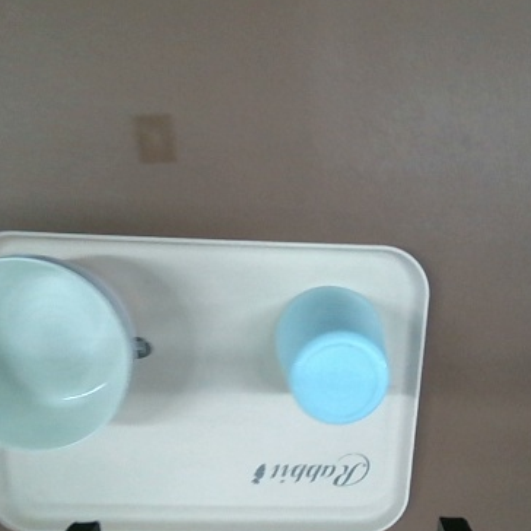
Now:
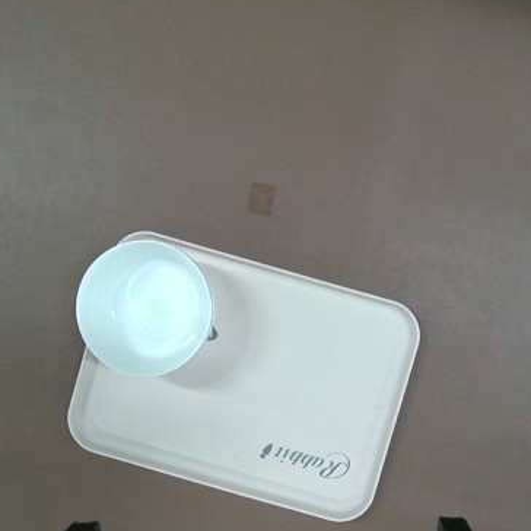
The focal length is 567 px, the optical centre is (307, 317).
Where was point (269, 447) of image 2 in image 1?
[261, 468]
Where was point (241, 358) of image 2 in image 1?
[193, 369]
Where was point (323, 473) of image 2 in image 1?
[337, 481]
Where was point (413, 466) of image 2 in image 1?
[450, 444]
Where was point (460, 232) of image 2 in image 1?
[456, 120]
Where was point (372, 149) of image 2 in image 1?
[302, 20]
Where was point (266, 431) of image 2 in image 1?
[252, 450]
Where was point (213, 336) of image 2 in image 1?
[146, 350]
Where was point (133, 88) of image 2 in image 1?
out of view
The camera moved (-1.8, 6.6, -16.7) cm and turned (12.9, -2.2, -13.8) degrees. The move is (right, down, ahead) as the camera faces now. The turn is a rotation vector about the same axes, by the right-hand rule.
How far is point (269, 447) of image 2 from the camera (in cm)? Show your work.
In image 1: (261, 468)
Lens distortion: small
With the camera's turn undone = (261, 468) rotated by (-12.9, 2.2, 13.8) degrees = (226, 599)
Disparity in y = 599 - 447 = 152 px
Pixels from centre = 599 - 317 = 282 px
Depth = (focal length × move down - pixels from centre × move ahead) / disparity = (567 × 6.6 - 282 × (-16.7)) / 152 = (3742.2 - (-4709.4)) / 152 = 8451.6 / 152 = 55.6 cm
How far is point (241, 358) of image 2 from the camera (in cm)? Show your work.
In image 1: (193, 369)
Lens distortion: small
With the camera's turn undone = (193, 369) rotated by (-12.9, 2.2, 13.8) degrees = (186, 473)
Disparity in y = 473 - 358 = 115 px
Pixels from centre = 473 - 317 = 156 px
Depth = (focal length × move down - pixels from centre × move ahead) / disparity = (567 × 6.6 - 156 × (-16.7)) / 115 = (3742.2 - (-2605.2)) / 115 = 6347.4 / 115 = 55.2 cm
